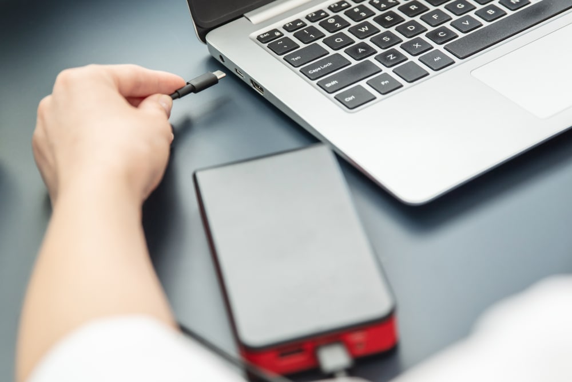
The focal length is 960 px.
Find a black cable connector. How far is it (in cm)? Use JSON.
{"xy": [198, 84], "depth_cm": 61.8}
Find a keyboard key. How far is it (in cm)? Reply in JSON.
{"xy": [349, 76], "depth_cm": 59.0}
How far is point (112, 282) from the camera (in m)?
0.448
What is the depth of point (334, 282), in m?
0.465
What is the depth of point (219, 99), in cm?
62.0
